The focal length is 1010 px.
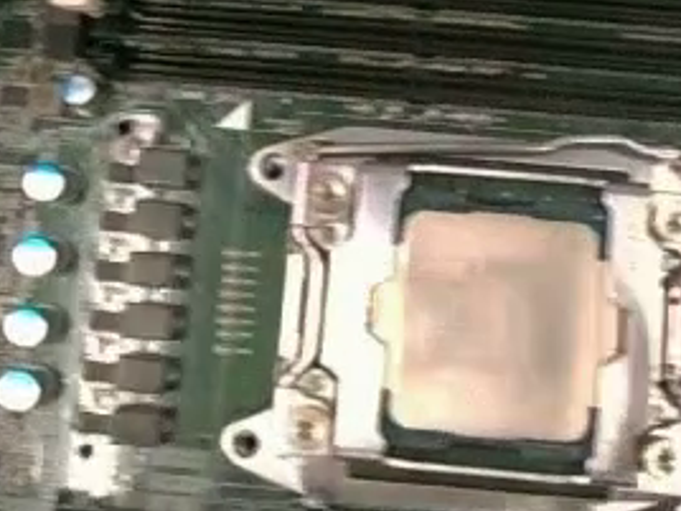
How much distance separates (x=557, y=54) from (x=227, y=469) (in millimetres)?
108

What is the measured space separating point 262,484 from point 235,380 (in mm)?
21

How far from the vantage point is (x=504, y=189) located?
0.205 m

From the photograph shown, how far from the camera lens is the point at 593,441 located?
0.646ft

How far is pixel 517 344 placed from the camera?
0.197 metres

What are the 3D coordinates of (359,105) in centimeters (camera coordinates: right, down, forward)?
(0.4, -3.1, 20.9)

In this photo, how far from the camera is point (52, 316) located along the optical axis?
20.6 cm

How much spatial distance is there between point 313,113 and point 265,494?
0.077 metres

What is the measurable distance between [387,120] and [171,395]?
0.232ft

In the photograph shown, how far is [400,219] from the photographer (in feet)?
0.662

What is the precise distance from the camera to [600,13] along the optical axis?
205mm

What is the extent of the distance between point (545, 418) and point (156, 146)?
95 mm

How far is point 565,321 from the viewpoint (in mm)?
197

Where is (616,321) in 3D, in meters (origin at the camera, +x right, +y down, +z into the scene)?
(0.054, 0.013, 0.198)

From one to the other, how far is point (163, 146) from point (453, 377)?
7.5 cm

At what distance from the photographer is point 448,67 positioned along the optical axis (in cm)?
20.7

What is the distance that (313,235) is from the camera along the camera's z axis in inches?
8.07

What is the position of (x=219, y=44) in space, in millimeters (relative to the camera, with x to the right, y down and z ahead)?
(-25, -44, 210)
